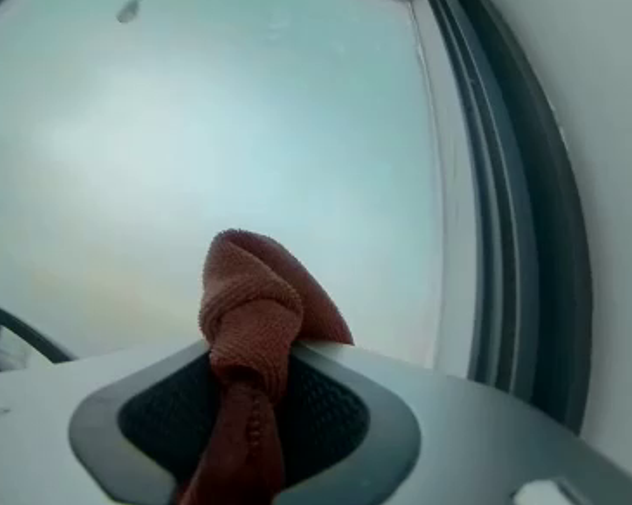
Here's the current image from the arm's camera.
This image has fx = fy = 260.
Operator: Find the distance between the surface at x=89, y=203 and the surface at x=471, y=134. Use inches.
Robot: About 15.4 inches
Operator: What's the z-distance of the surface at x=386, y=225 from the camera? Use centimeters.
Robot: About 26.6 centimeters
